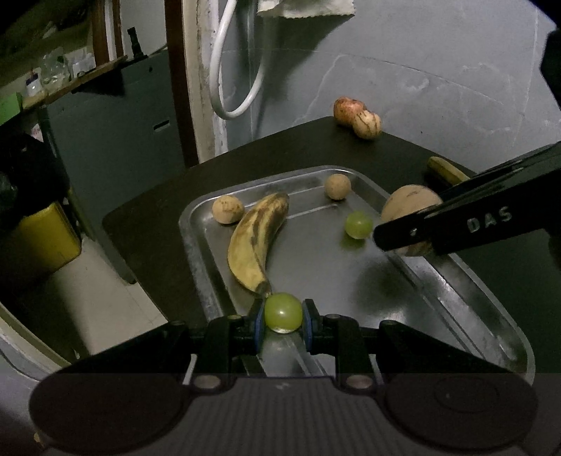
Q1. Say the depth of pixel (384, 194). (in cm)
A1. Somewhere near 26.2 cm.

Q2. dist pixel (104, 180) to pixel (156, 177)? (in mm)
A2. About 240 mm apart.

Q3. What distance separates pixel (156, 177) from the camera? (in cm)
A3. The depth is 96.3 cm.

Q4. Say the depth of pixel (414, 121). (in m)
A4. Depth: 0.408 m.

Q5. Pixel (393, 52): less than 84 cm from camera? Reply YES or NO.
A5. YES

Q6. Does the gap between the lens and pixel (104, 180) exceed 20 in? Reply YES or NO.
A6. YES

